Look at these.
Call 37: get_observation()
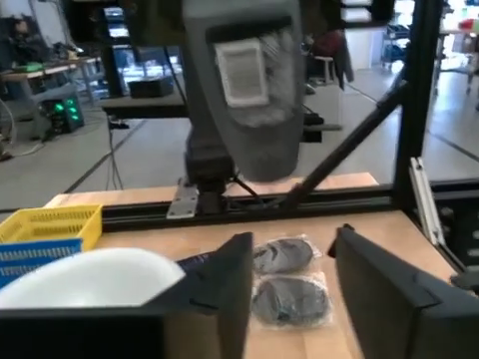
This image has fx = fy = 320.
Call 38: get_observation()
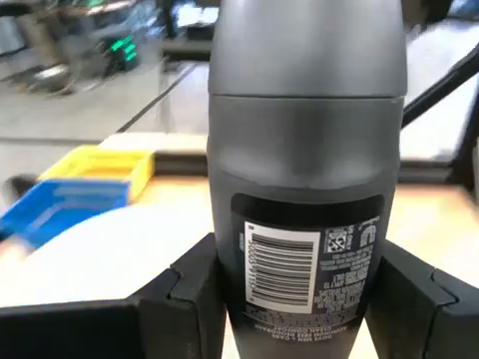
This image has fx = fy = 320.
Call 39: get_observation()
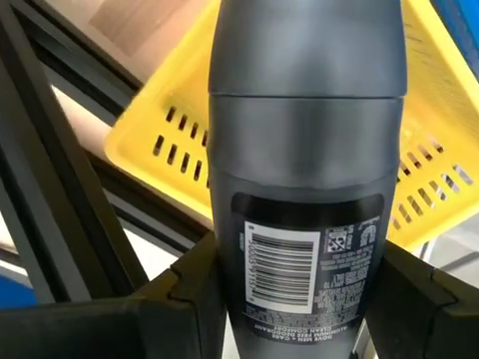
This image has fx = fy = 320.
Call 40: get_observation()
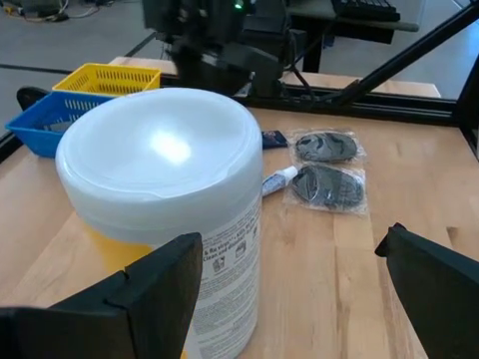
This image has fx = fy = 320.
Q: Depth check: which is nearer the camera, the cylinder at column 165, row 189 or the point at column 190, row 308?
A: point at column 190, row 308
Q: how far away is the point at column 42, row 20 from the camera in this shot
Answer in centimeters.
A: 365.8
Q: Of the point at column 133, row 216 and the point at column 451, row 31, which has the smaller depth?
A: point at column 133, row 216
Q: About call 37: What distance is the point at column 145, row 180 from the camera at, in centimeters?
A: 276.3
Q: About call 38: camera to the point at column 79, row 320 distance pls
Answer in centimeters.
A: 3.7
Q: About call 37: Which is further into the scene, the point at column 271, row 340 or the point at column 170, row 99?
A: point at column 170, row 99
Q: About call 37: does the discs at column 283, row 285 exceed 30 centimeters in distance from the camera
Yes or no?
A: yes
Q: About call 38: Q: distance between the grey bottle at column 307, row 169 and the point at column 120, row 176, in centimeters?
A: 61.5
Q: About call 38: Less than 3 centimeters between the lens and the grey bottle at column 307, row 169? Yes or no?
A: no
